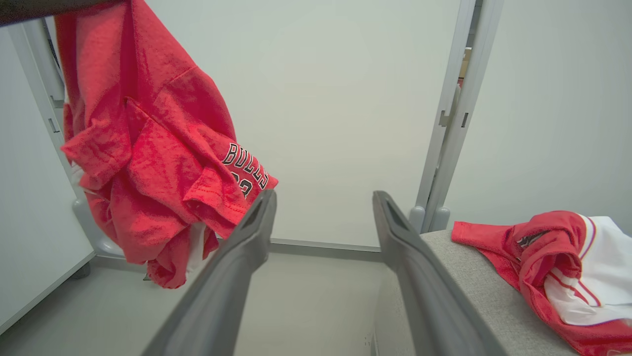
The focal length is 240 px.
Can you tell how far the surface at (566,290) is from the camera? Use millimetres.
231 millimetres
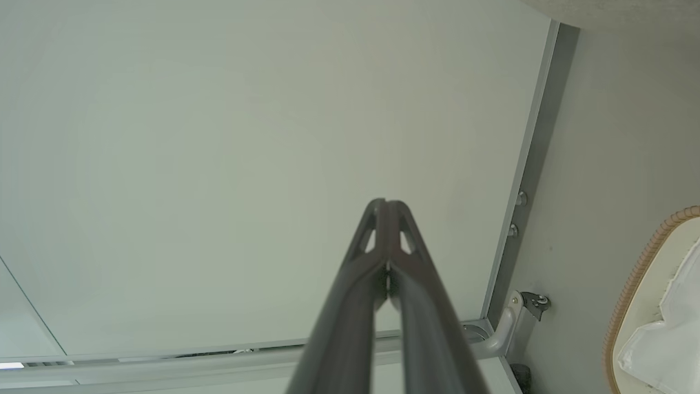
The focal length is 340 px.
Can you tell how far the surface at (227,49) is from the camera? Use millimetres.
621 millimetres
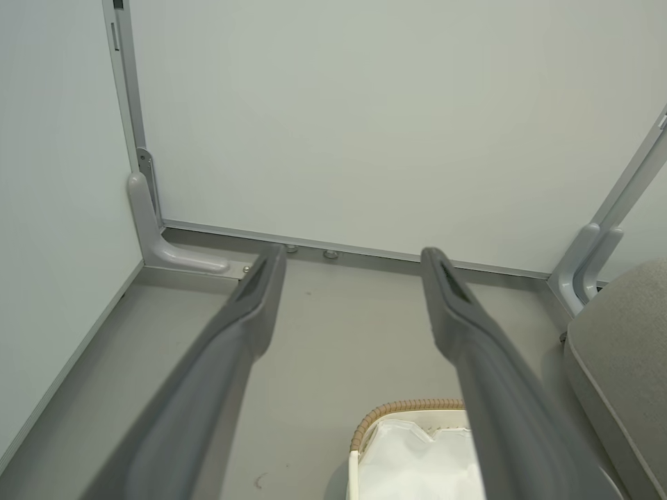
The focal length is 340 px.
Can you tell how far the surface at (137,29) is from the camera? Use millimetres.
567 millimetres
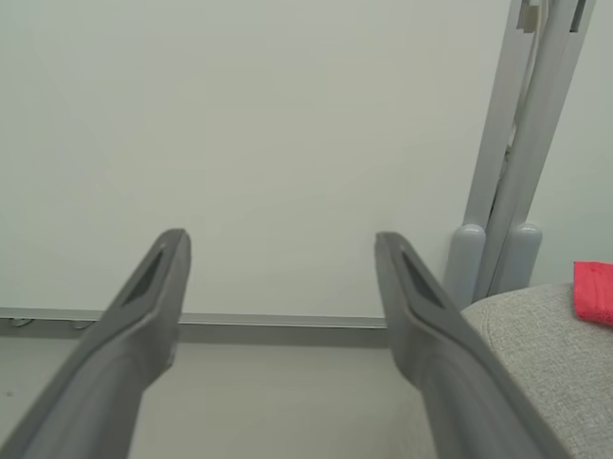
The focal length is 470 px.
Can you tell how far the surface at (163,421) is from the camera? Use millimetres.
612 millimetres
